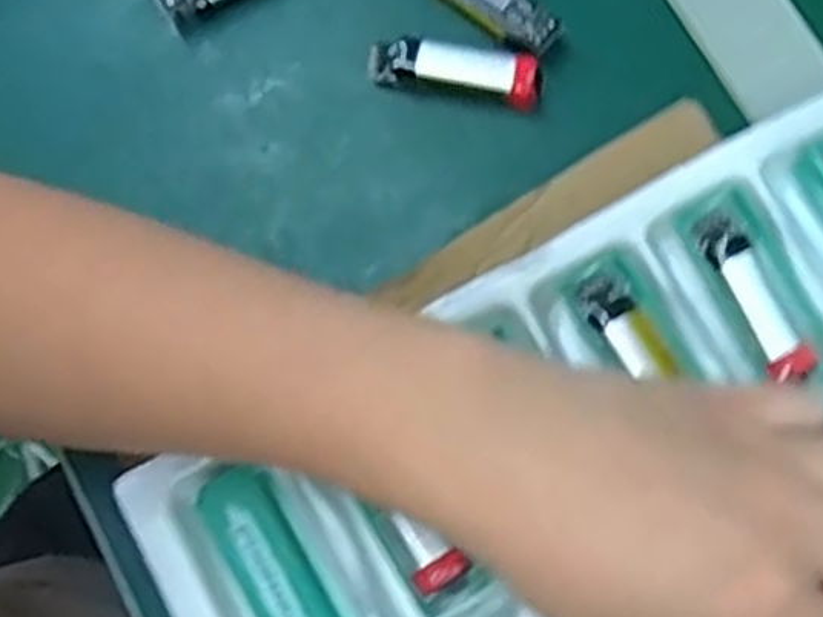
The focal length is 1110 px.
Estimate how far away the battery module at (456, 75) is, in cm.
44.1
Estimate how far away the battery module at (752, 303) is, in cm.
40.4
